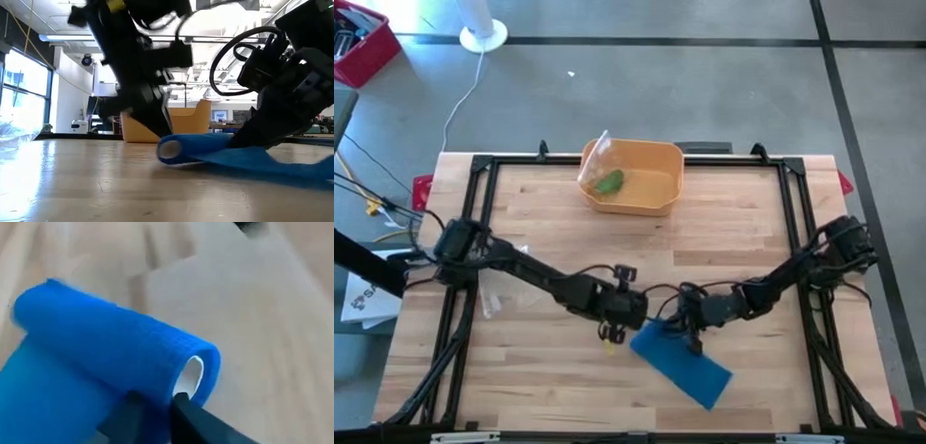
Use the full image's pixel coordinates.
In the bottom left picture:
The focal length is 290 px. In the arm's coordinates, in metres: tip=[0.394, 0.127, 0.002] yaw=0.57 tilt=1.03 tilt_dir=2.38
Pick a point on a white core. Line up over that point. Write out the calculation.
White core: pixel (194, 372)
Going straight down, the gripper lands at: (157, 403)
Error right in the picture ≈ 0.015 m
Error up in the picture ≈ 0.007 m
Picture right, in the arm's axes = (cos(yaw), sin(yaw)) = (cos(0.57), sin(0.57)) = (0.842, 0.540)
Picture up, in the arm's axes = (-sin(yaw), cos(yaw)) = (-0.540, 0.842)
Move = error right × picture right + error up × picture up = 0.015 × (0.842, 0.540) + 0.007 × (-0.540, 0.842) = (0.009, 0.014) m
New position = tip + move = (0.394, 0.127) + (0.009, 0.014) = (0.403, 0.141) m
Distance to move = √(0.009² + 0.014²) = 0.017 m
Lined up already (within 0.02 m)? 0.017 < 0.02, so yes
